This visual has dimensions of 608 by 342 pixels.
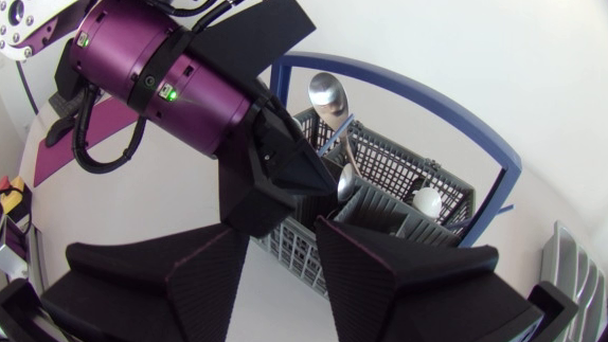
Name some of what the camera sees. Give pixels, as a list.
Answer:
- spoon [326,90]

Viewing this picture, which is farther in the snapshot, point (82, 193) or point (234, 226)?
point (82, 193)

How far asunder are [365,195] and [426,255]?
0.166m

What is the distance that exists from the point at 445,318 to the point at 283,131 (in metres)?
0.112

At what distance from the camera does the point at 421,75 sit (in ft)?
1.837

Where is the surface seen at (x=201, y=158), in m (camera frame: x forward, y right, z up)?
(0.387, -0.175, 0.021)

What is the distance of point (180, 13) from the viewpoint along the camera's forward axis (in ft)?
0.327

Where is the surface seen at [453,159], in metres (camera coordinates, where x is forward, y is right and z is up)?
(0.428, 0.310, 0.020)

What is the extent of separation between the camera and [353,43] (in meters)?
0.640

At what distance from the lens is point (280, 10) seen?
0.099m

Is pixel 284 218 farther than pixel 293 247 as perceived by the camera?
No

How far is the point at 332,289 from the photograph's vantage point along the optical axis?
0.112 meters

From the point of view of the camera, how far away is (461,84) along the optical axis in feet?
1.614

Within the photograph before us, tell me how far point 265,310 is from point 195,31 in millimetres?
260

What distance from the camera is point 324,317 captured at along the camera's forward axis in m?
0.228

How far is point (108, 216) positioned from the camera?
28.1 cm

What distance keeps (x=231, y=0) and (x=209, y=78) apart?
1.87 inches

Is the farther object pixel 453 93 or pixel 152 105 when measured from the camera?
pixel 453 93
